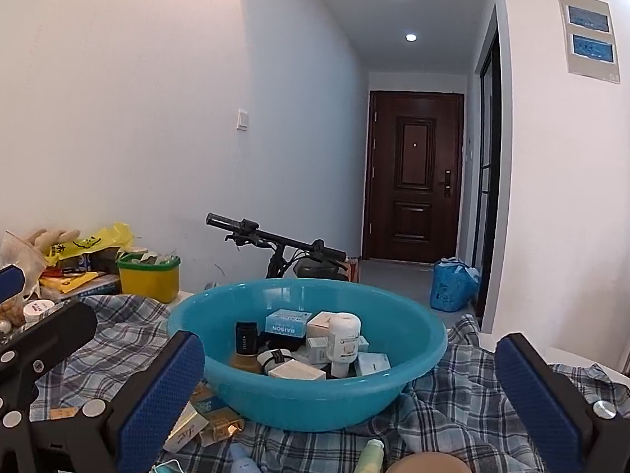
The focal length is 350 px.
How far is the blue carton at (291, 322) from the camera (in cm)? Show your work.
Physical span ≈ 5.8 cm
Edge pixels: (266, 319), (306, 325)
Apparent span = sqrt((306 - 266)^2 + (325 - 319)^2) = 40 px
Depth = focal length * physical span / apparent span = 350 * 5.8 / 40 = 50.8 cm
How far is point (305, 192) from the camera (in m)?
2.424
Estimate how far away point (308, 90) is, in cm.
226.6
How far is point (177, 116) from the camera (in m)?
1.092
